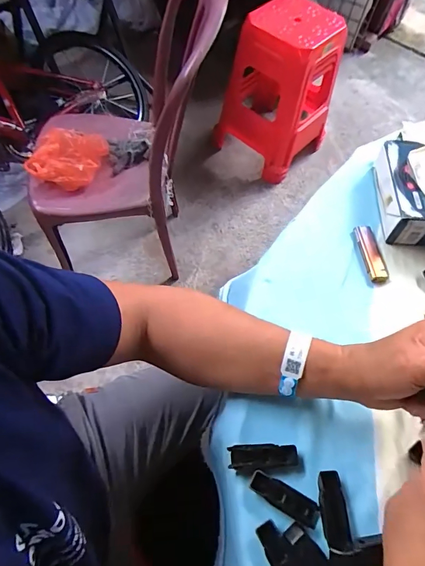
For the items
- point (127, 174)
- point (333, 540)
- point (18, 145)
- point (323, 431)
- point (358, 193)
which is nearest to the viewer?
point (333, 540)

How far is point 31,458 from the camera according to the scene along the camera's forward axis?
304mm

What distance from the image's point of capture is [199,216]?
5.328 ft

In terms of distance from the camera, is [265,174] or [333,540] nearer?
[333,540]

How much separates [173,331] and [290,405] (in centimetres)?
14.8

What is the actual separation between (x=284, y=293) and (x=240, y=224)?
1.158 metres

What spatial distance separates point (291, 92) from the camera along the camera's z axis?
149.0 cm

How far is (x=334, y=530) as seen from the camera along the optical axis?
0.339 meters

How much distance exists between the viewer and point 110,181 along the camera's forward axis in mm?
1080

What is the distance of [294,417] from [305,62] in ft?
4.378

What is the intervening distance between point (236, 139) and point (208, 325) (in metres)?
1.633

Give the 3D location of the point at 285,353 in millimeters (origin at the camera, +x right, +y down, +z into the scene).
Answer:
(70, 68, 362)

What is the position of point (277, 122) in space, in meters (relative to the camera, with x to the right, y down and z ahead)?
(0.291, -0.723, 1.704)

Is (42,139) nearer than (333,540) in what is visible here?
No

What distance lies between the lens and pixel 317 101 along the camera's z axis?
5.555 ft

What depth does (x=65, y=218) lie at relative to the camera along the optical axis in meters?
1.039

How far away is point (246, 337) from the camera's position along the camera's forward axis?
0.380 meters

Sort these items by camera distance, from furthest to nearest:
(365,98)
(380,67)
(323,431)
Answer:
(380,67) → (365,98) → (323,431)

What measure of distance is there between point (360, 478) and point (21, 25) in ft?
8.372

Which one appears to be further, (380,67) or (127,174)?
(380,67)

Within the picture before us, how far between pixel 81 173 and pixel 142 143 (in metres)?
0.214

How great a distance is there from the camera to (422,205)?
47.7 centimetres

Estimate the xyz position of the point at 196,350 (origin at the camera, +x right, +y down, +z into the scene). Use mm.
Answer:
(-16, 69, 385)
